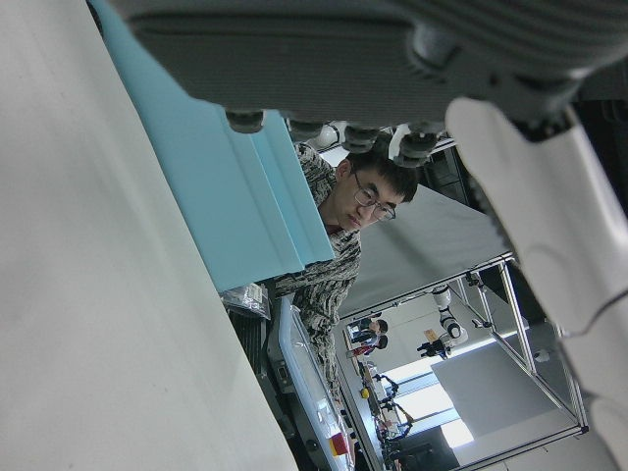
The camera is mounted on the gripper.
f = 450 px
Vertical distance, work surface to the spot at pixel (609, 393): 0.164 metres
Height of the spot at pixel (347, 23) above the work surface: 0.142 metres
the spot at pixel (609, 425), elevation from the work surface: 0.164 metres
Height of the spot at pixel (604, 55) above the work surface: 0.172 metres
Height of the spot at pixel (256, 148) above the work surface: 0.086 metres
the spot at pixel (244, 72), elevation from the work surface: 0.124 metres
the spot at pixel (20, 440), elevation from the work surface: 0.000 metres
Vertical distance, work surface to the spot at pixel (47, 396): 0.000 metres
